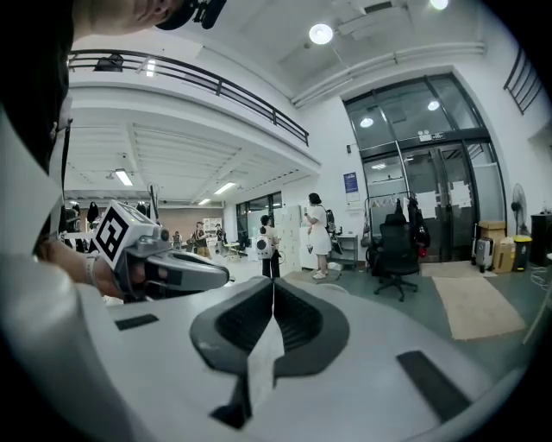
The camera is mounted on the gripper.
Q1. In this picture, how far from the camera is the point at (164, 165) in m?
A1. About 2.32 meters.

Q2. Report the depth value at the point at (372, 250). Report lengths in m.
A2. About 2.30 meters.

Q3. Give the depth of the point at (354, 219) relative to the camera. Report lengths in m.
A3. About 2.69 meters.

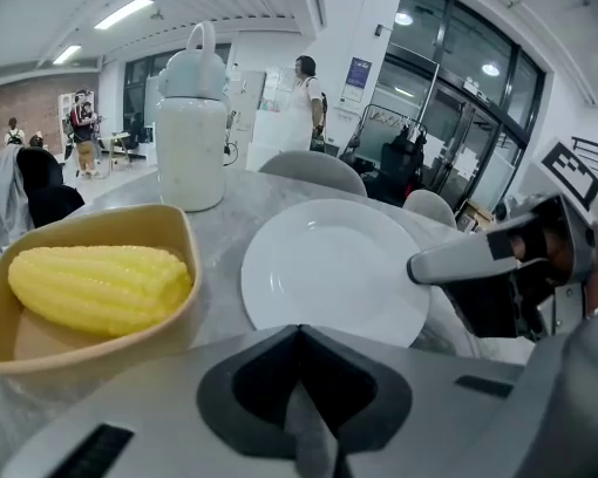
Q4. In this picture, how far from the camera is the point at (365, 144) in m?
A4. About 2.64 meters.

Q5. Report the depth value at the point at (153, 152). Report lengths in m.
A5. About 2.82 meters.

Q6. Give the depth of the point at (335, 134) relative to the camera. Report lengths in m.
A6. About 2.55 meters.

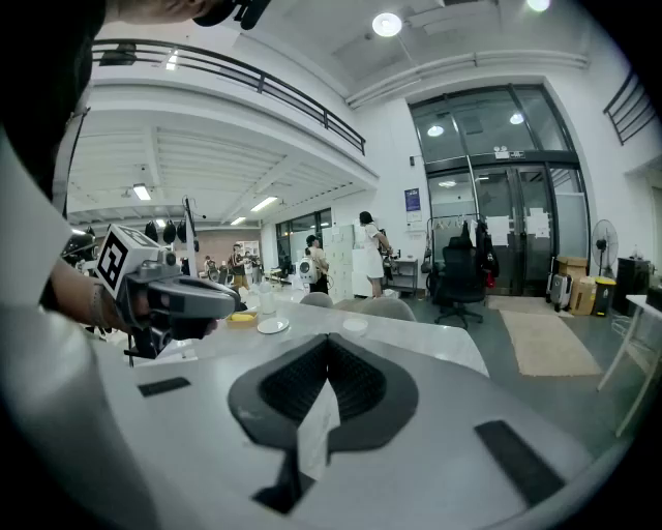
Q7. In this picture, how far from the camera is the point at (280, 335) in m?
A7. About 0.63 meters.

Q8. Report the depth value at the point at (336, 254). Report lengths in m.
A8. About 3.70 meters.

Q9. Give the depth of the point at (368, 135) relative to the camera. Report lengths in m.
A9. About 3.19 meters.

